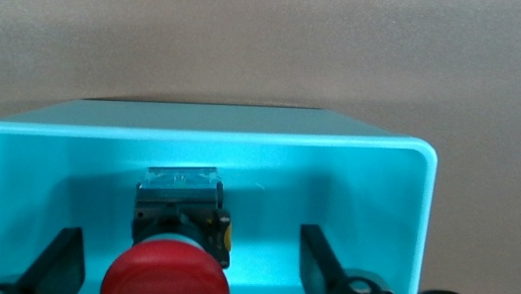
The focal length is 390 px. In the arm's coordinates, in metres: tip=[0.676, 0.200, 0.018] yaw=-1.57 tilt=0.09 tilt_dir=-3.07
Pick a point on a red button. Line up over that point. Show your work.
Red button: at (164, 284)
Going straight down, the gripper lands at: (196, 207)
Gap right in the image ≈ -0.005 m
Gap up in the image ≈ 0.018 m (as if seen from straight overhead; perspective puts the point's pixel below the landing spot)
Image right, in the arm's axes = (cos(yaw), sin(yaw)) = (cos(-1.57), sin(-1.57)) = (0.001, -1.000)
Image up, in the arm's axes = (-sin(yaw), cos(yaw)) = (1.000, 0.001)
Move = gap right × image right + gap up × image up = -0.005 × (0.001, -1.000) + 0.018 × (1.000, 0.001) = (0.018, 0.005) m
Target = tip + move = (0.676, 0.200) + (0.018, 0.005) = (0.694, 0.205) m
Length of the move = √(0.018² + 0.005²) = 0.019 m
Already lined up (within 0.02 m)? 0.019 < 0.02, so yes
